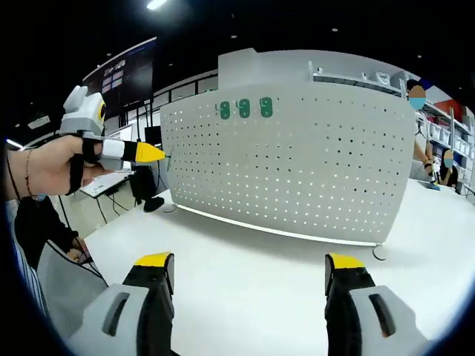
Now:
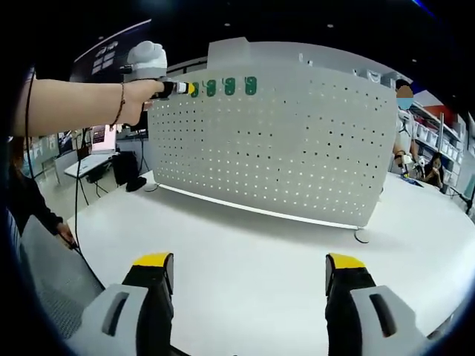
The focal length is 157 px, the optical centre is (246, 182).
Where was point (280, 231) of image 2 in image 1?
[298, 252]
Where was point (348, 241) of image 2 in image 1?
[365, 259]
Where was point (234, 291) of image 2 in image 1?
[253, 314]
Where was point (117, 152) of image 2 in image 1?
[133, 171]
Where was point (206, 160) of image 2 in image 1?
[224, 183]
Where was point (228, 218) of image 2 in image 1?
[247, 240]
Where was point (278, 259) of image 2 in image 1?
[297, 281]
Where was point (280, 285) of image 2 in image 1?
[298, 307]
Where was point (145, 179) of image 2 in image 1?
[162, 199]
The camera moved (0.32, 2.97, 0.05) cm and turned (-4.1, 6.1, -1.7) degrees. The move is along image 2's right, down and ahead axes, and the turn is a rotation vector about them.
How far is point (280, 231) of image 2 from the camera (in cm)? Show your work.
Same point in image 1: (298, 252)
Lens distortion: too large to triangulate
Depth ≈ 35.0 cm
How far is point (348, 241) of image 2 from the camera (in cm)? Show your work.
Same point in image 1: (365, 259)
Lens distortion: too large to triangulate
Depth ≈ 30.3 cm
